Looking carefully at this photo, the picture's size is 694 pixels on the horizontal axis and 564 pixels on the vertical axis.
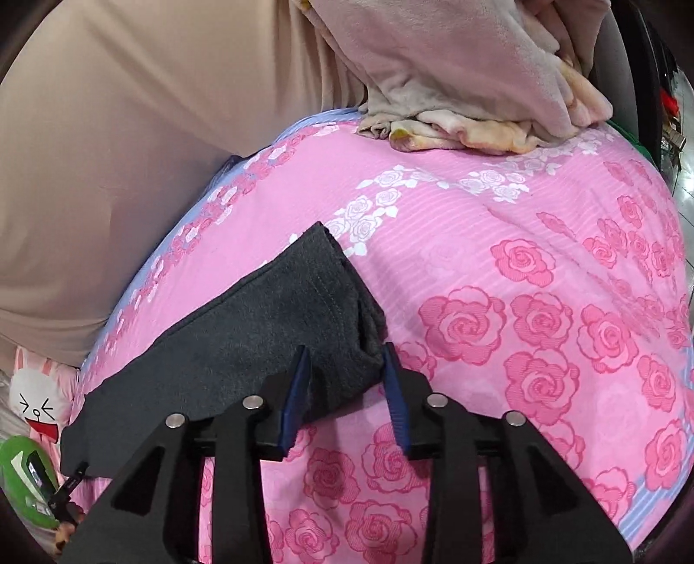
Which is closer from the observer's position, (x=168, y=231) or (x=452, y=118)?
(x=452, y=118)

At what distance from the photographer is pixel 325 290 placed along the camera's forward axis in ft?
0.527

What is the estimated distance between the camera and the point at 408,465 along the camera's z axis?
0.296 feet

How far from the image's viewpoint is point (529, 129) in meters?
0.221

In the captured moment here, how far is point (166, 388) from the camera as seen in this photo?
0.647ft

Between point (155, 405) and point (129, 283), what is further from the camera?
point (129, 283)

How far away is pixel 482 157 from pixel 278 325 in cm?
27.2

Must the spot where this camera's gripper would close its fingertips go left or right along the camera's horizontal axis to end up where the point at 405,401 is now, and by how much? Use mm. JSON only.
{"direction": "right", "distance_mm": 19}

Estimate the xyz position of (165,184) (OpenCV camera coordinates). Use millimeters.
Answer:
(-364, -199, 424)

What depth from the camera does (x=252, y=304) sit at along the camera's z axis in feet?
0.643

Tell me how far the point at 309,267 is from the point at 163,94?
1.415 ft

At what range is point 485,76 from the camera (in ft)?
0.605

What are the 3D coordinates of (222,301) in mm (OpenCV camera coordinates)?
(-111, 17, 221)

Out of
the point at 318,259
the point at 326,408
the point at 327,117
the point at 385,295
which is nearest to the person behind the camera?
the point at 326,408

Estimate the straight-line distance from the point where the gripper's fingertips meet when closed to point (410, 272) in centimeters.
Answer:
5.8

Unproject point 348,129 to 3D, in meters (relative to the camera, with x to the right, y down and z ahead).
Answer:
(0.005, -0.219, 0.338)

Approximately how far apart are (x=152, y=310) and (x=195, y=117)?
0.337m

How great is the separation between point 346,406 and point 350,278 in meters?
0.074

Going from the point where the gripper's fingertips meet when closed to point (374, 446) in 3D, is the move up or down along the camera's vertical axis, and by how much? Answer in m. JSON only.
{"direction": "down", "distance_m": 0.038}

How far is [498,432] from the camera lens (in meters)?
0.062

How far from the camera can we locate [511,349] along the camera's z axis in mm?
96

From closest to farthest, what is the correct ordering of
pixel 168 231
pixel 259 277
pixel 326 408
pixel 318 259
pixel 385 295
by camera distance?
pixel 326 408, pixel 385 295, pixel 318 259, pixel 259 277, pixel 168 231

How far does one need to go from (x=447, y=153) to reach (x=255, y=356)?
0.927 ft

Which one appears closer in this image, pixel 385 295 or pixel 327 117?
pixel 385 295

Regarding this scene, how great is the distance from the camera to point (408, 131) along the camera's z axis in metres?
0.285

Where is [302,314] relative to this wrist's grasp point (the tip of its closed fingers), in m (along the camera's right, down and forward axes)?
(-0.028, -0.017, 0.033)

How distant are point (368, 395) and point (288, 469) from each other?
0.063 metres
